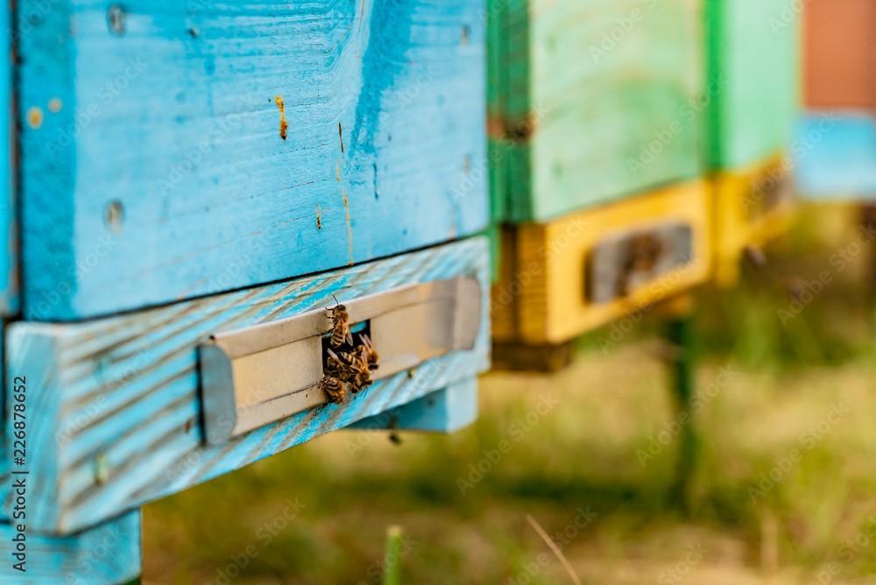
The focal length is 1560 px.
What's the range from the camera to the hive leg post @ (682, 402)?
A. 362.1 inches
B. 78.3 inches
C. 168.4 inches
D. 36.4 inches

B.

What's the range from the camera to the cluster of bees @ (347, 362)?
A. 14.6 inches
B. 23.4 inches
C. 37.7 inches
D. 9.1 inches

C.

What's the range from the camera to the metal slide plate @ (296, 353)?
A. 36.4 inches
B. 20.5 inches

A.

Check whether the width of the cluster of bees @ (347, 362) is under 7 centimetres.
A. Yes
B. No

A.

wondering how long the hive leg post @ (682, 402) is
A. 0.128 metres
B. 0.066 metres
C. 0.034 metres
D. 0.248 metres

D.

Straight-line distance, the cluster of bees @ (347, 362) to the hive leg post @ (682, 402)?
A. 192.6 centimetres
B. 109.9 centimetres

B.

